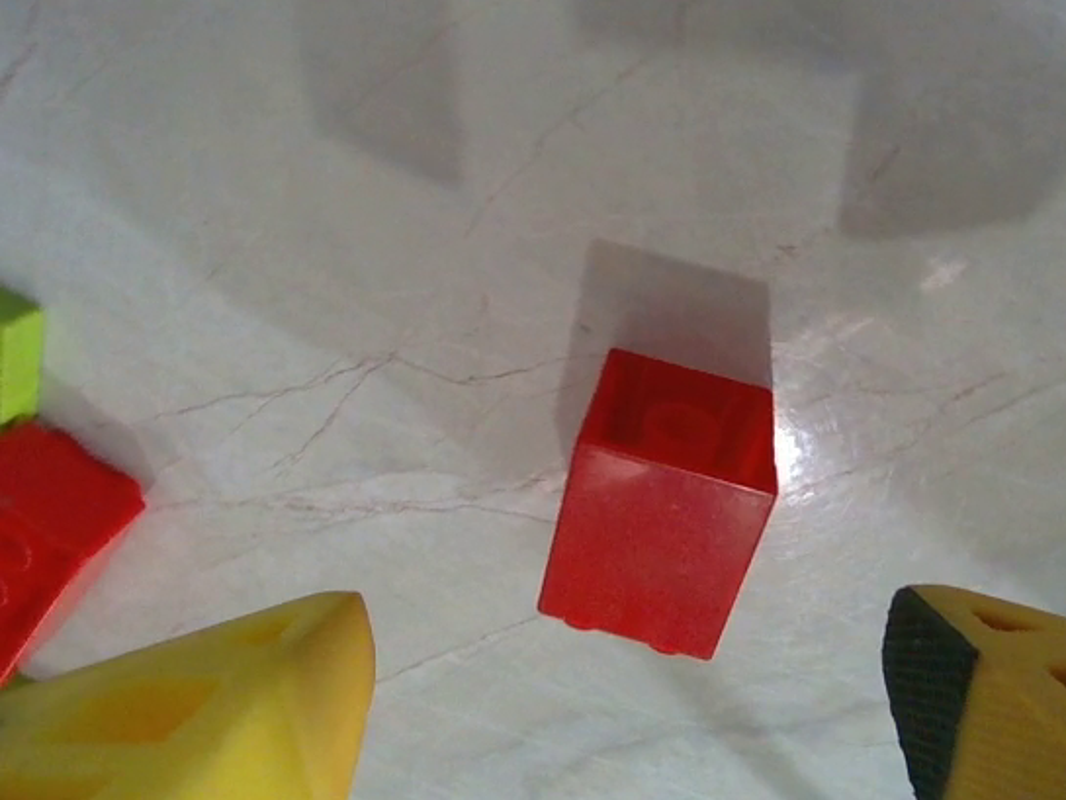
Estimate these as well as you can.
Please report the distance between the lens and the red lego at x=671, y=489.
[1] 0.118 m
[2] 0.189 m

[1] 0.118 m

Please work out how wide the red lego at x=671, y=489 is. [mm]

31 mm

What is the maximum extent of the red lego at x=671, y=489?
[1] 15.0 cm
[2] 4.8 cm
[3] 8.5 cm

[2] 4.8 cm

